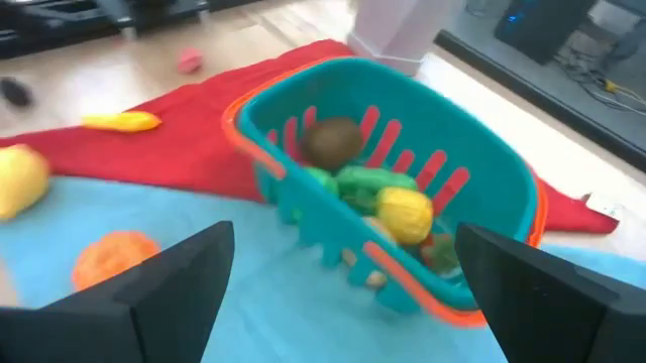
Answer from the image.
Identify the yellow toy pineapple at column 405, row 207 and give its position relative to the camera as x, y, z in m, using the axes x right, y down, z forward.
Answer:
0.070, 0.023, 0.280
